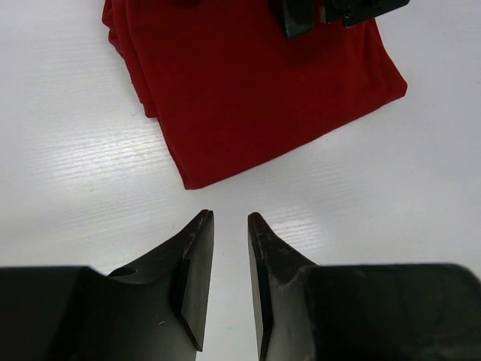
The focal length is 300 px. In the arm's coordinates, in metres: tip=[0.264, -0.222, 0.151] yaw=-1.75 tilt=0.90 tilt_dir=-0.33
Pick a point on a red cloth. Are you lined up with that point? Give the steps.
Red cloth: at (239, 94)
Going straight down, the gripper lands at: (211, 200)
Gap right in the image ≈ 0.025 m
Gap up in the image ≈ 0.098 m
Image right, in the arm's axes = (cos(yaw), sin(yaw)) = (cos(-1.75), sin(-1.75)) = (-0.178, -0.984)
Image up, in the arm's axes = (-sin(yaw), cos(yaw)) = (0.984, -0.178)
Move = gap right × image right + gap up × image up = 0.025 × (-0.178, -0.984) + 0.098 × (0.984, -0.178) = (0.092, -0.042) m
Target = tip + move = (0.264, -0.222) + (0.092, -0.042) = (0.356, -0.264) m
Length of the move = √(0.092² + (-0.042)²) = 0.101 m
Lined up (within 0.02 m)? 0.101 ≥ 0.02, so no
